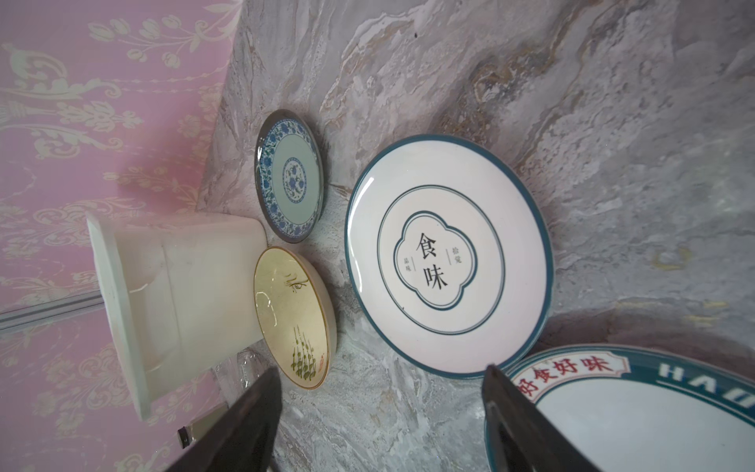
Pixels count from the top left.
Question: Sideways and up-down adjustment to point the claw at the white dark-rimmed plate located at column 649, row 410? (Unit: cm) Round it. Answer in a sentence.
Answer: In the wrist camera view, aligning the jaws with the white dark-rimmed plate located at column 649, row 410 takes a move of 15 cm to the right and 6 cm down.

Question: How far is the pale yellow plate located at column 292, row 299 laterally from where the fingertips are? (Unit: cm) Round it. Answer in a sentence.
Answer: The off-center distance of the pale yellow plate located at column 292, row 299 from the gripper centerline is 12 cm to the left.

Question: Along the viewing direction, how far away is the pale yellow plate located at column 292, row 299? (Unit: cm) Round it. Answer in a sentence.
Answer: The photo places the pale yellow plate located at column 292, row 299 at a depth of 38 cm.

